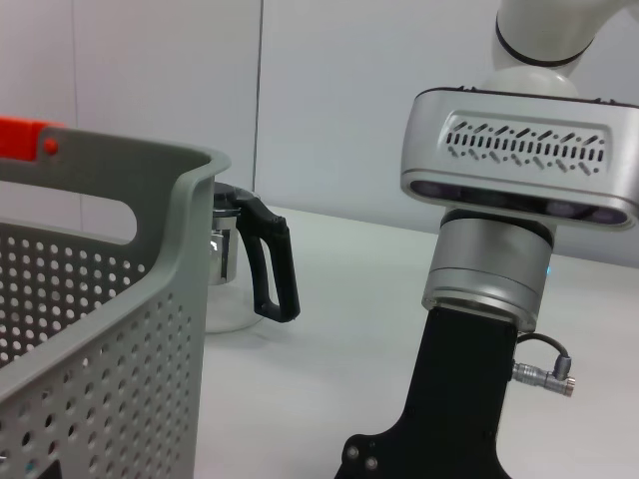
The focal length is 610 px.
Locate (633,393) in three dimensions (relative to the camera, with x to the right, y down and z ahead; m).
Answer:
(0.259, 0.122, 0.497)

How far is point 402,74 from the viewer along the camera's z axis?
2.744ft

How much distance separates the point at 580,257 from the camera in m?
0.849

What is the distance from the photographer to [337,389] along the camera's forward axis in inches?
18.22

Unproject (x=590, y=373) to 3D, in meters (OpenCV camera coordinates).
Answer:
(0.236, 0.111, 0.522)

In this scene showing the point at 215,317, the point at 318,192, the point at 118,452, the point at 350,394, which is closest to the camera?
the point at 118,452

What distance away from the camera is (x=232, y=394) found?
17.54 inches

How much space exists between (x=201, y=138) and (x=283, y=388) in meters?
0.418

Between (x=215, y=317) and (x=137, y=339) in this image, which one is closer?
(x=137, y=339)

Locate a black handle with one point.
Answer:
(271,264)

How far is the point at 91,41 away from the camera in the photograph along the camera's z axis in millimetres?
560

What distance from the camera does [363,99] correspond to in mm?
860

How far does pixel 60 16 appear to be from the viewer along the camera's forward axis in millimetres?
520

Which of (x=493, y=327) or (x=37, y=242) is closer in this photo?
(x=493, y=327)

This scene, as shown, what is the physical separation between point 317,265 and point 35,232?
1.267ft

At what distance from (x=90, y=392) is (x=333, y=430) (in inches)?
9.16

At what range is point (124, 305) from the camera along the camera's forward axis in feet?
0.710

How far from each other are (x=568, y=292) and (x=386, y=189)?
0.299 meters
